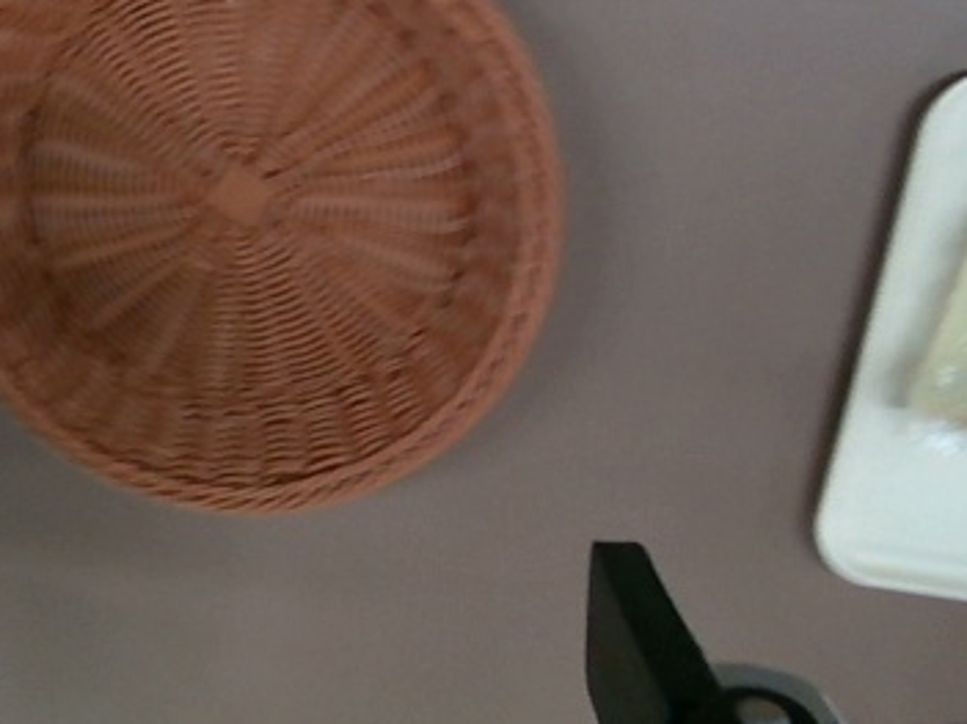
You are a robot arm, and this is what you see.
To aim the arm at the brown wicker basket near (x=241, y=188), jog it 0.04 metres left and 0.01 metres up.
The camera's distance to the brown wicker basket near (x=241, y=188) comes out to 0.51 metres.
